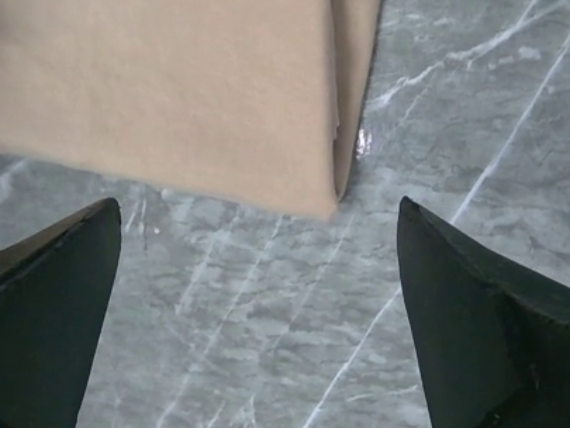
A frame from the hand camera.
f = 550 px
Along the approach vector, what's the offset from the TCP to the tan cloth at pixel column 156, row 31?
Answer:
approximately 139 millimeters
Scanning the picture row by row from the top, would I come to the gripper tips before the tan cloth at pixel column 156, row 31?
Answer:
no
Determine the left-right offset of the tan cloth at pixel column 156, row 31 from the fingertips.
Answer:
55 millimeters left
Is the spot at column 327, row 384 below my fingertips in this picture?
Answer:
yes
